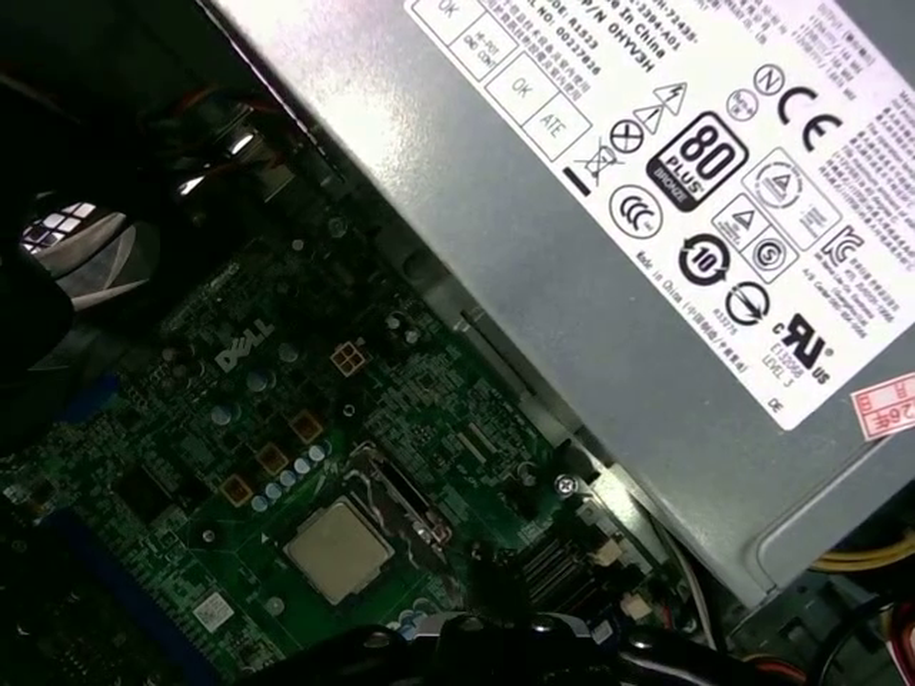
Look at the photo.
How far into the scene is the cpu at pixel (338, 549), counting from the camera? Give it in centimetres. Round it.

22 cm

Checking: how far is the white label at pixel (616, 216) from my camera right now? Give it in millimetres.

76 mm

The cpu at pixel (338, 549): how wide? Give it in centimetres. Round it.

3 cm

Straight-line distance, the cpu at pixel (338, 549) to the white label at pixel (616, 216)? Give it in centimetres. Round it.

18 cm

